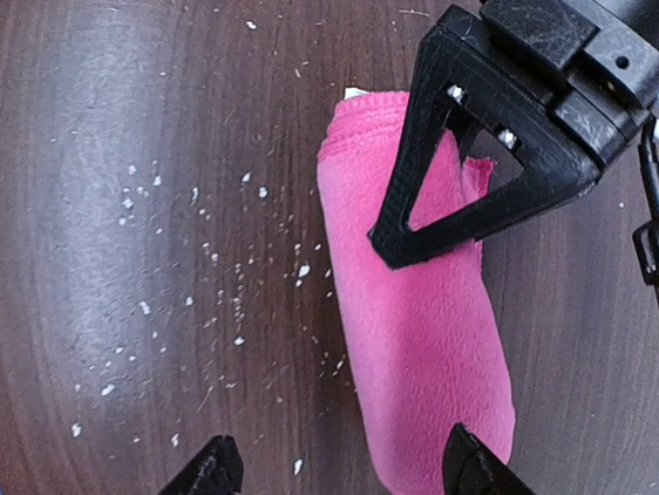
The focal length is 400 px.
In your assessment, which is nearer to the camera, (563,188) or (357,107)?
(563,188)

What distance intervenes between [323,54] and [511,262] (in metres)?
0.150

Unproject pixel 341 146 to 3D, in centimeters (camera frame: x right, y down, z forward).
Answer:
(0.5, -3.8, 14.6)

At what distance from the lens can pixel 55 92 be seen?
0.149m

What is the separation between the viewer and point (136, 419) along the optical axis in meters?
0.166

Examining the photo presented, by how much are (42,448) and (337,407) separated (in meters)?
0.162

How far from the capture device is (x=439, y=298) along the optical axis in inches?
5.20

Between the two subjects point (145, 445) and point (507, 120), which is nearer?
point (507, 120)

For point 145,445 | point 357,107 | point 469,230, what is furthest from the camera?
point 145,445

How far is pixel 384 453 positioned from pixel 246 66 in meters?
0.176

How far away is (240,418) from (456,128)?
0.161 meters

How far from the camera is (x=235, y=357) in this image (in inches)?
6.94

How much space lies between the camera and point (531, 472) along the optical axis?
0.740 feet

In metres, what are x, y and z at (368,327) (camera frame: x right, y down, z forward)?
(0.014, 0.029, 0.141)

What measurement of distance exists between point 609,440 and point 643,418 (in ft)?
0.175

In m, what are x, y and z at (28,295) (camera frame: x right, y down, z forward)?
(-0.144, 0.023, 0.151)

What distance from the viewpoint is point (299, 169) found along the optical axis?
17.9 cm

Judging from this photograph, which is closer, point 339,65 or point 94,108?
point 94,108

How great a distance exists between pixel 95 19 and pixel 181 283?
139 millimetres

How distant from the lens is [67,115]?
0.498 feet

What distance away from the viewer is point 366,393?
0.144 meters

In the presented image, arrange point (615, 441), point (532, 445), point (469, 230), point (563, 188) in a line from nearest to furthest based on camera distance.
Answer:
point (563, 188) < point (469, 230) < point (532, 445) < point (615, 441)

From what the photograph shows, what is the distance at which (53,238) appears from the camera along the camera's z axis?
0.154 meters
